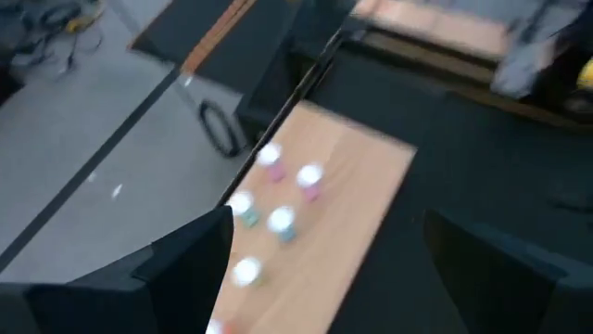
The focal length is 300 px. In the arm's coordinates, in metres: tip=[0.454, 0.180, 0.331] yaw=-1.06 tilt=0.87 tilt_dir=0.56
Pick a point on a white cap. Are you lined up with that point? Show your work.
White cap: at (281, 219)
Going straight down, the gripper lands at: (321, 304)
Gap right in the picture ≈ -0.043 m
Gap up in the picture ≈ 0.085 m
Picture right, in the arm's axes = (cos(yaw), sin(yaw)) = (cos(-1.06), sin(-1.06)) = (0.489, -0.872)
Picture up, in the arm's axes = (-sin(yaw), cos(yaw)) = (0.872, 0.489)
Move = gap right × picture right + gap up × picture up = -0.043 × (0.489, -0.872) + 0.085 × (0.872, 0.489) = (0.053, 0.079) m
Target = tip + move = (0.454, 0.180) + (0.053, 0.079) = (0.507, 0.259) m
Length of the move = √(0.053² + 0.079²) = 0.095 m
Lined up (within 0.02 m)? 0.095 ≥ 0.02, so no
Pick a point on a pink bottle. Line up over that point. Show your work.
Pink bottle: at (271, 152)
Going straight down, the gripper lands at: (321, 304)
Gap right in the picture ≈ -0.058 m
Gap up in the picture ≈ 0.172 m
Picture right, in the arm's axes = (cos(yaw), sin(yaw)) = (cos(-1.06), sin(-1.06)) = (0.489, -0.872)
Picture up, in the arm's axes = (-sin(yaw), cos(yaw)) = (0.872, 0.489)
Move = gap right × picture right + gap up × picture up = -0.058 × (0.489, -0.872) + 0.172 × (0.872, 0.489) = (0.122, 0.135) m
Target = tip + move = (0.454, 0.180) + (0.122, 0.135) = (0.576, 0.315) m
Length of the move = √(0.122² + 0.135²) = 0.182 m
Lined up to begin with (within 0.02 m)? 0.182 ≥ 0.02, so no
